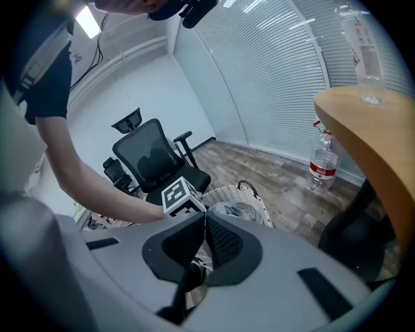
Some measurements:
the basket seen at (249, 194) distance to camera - 45.5cm
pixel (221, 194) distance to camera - 56.4cm
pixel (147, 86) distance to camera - 168.7cm
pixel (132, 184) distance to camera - 215.9cm
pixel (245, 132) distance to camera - 140.9cm
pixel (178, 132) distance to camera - 229.0cm
